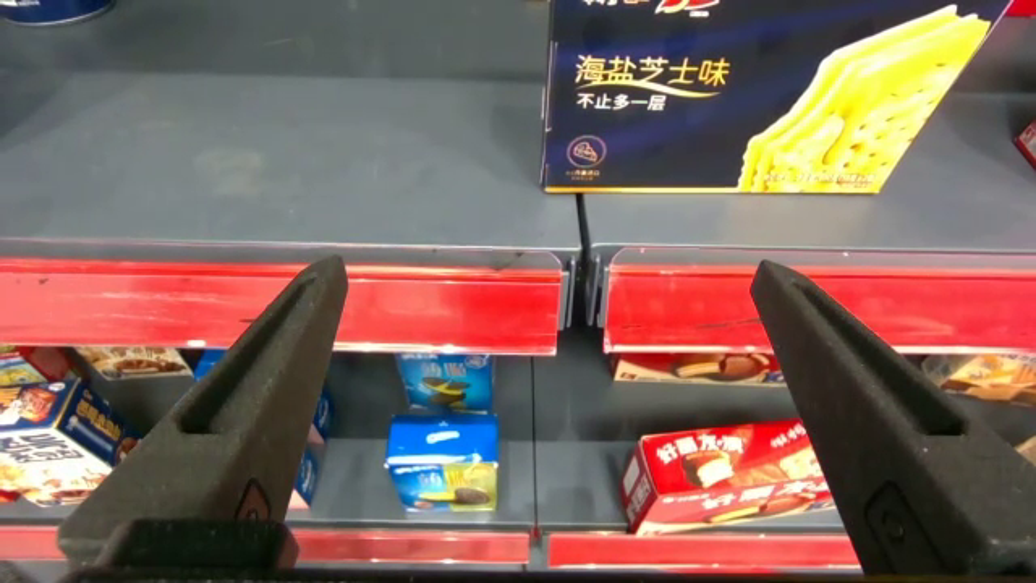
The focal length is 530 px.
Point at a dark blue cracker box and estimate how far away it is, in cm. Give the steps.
Location: (441, 455)
Edge pixels: (386, 463), (497, 463)
Apparent size = 497 - 386 = 111 px
Physical size: about 9.3 cm
Distance = focal length * physical size / apparent size = 530 * 9.3 / 111 = 44.4 cm
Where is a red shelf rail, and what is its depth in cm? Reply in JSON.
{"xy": [76, 302], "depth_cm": 22.5}
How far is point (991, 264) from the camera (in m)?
0.220
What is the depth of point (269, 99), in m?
0.295
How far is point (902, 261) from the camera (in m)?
0.221
